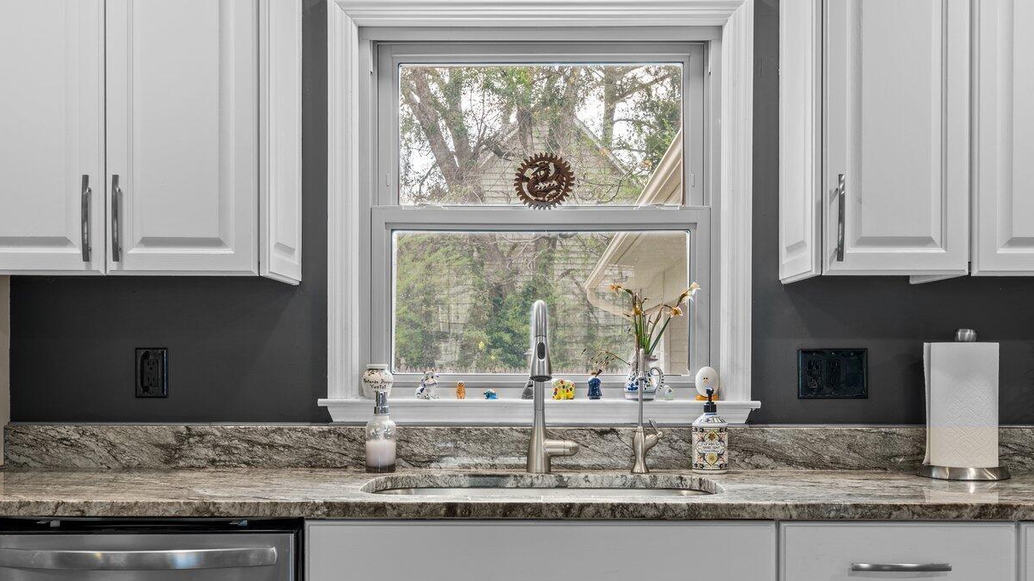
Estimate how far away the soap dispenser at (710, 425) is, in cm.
270.0
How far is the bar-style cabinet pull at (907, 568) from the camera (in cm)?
216.9
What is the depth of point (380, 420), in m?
2.664
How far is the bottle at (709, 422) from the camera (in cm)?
270.0
